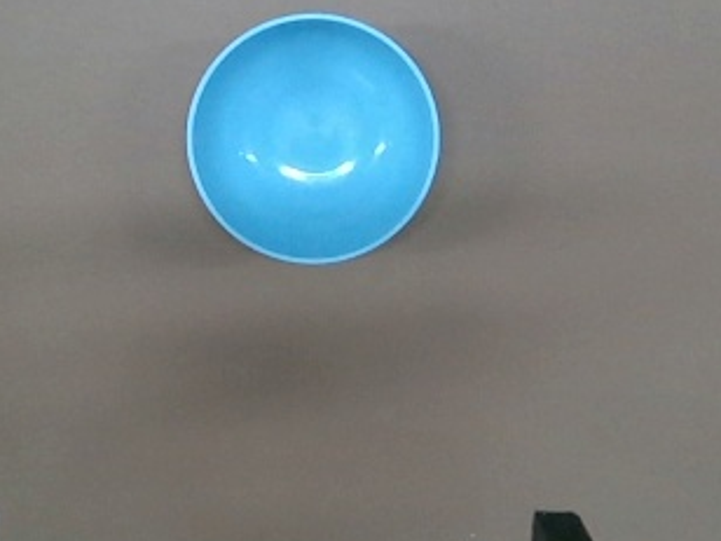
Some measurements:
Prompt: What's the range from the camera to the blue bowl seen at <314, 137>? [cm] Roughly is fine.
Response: 52 centimeters

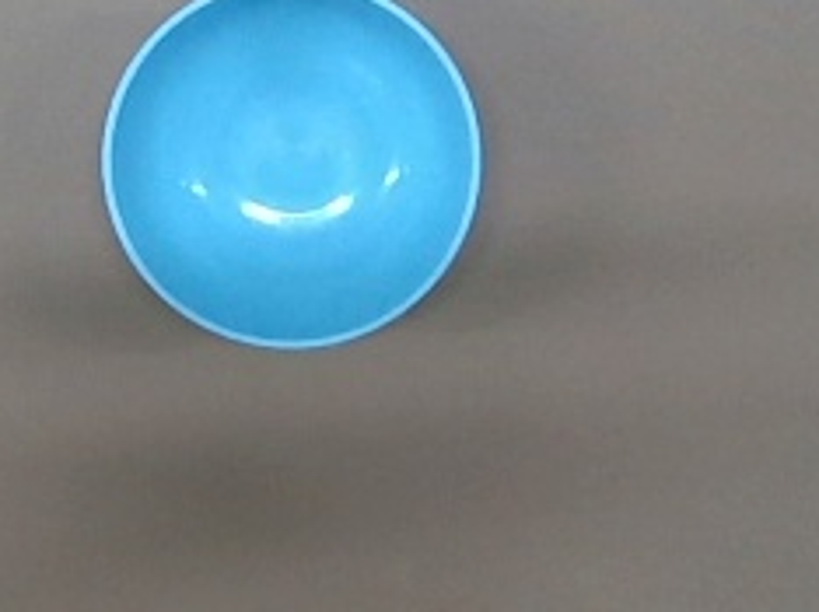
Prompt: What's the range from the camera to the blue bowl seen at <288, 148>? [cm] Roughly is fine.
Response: 52 centimeters

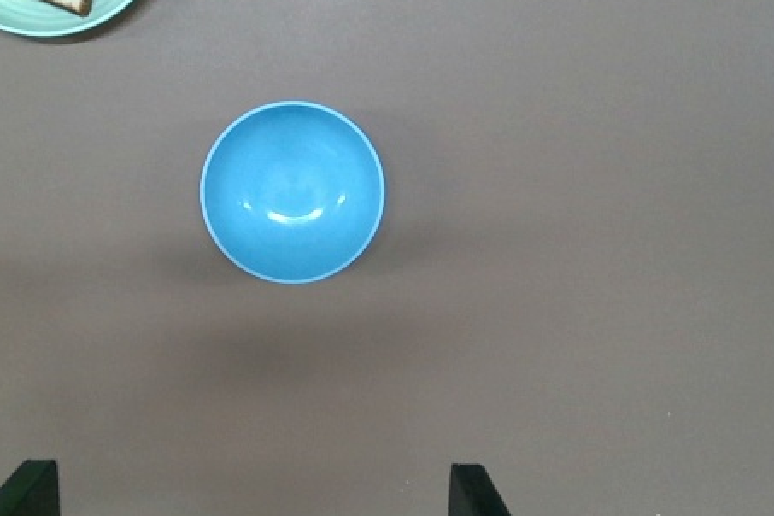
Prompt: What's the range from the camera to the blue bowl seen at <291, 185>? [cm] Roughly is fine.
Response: 52 centimeters

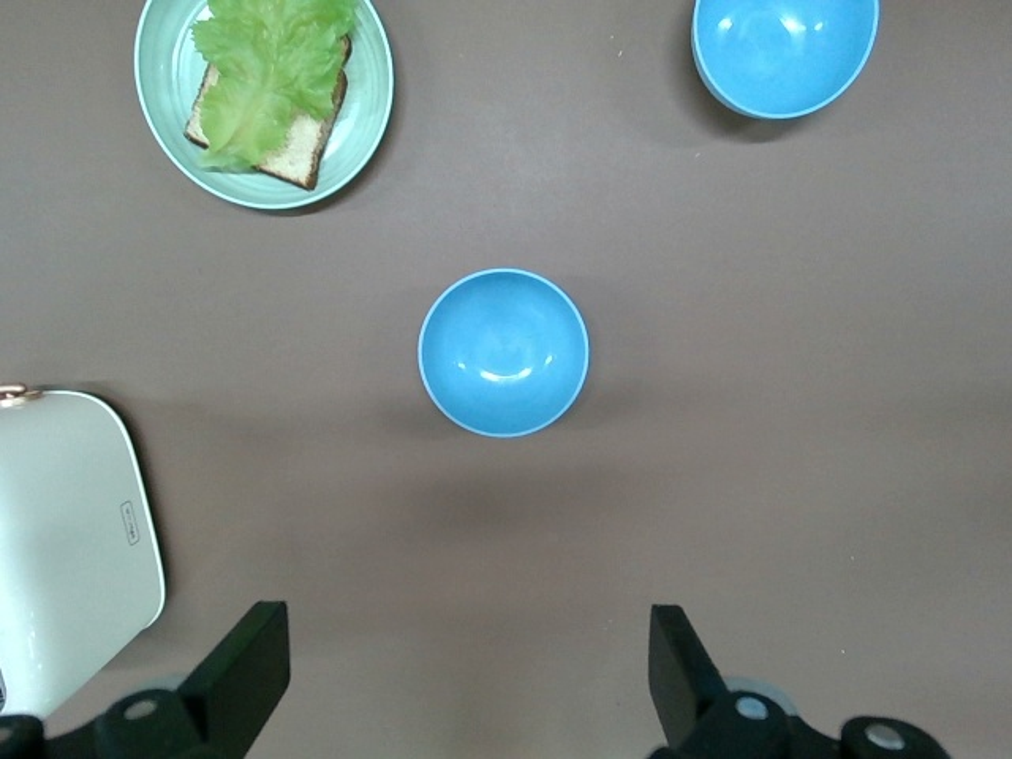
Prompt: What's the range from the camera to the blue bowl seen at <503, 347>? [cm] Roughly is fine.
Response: 52 centimeters

